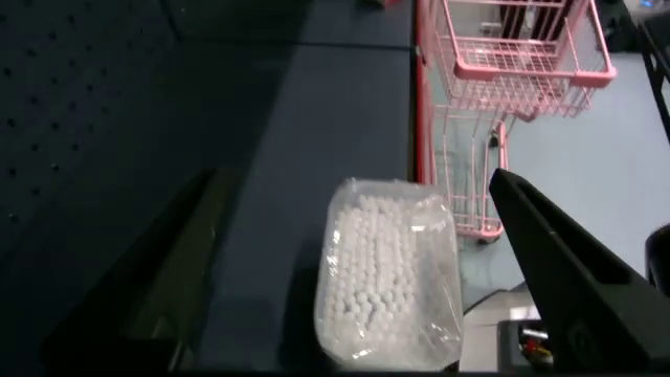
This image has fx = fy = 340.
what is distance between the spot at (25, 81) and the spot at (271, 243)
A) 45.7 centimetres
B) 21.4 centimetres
B) 21.4 centimetres
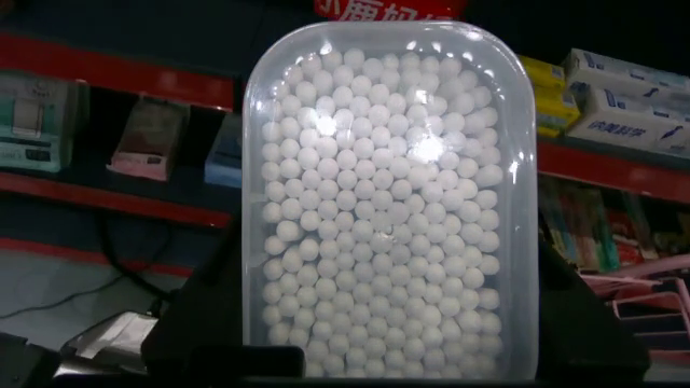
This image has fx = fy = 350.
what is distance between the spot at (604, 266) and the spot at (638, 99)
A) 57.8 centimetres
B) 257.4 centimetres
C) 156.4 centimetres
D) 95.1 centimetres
A) 57.8 centimetres
